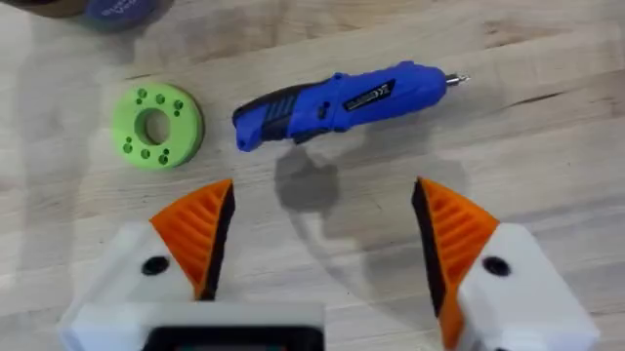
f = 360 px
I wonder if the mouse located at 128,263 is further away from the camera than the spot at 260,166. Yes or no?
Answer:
not in the image
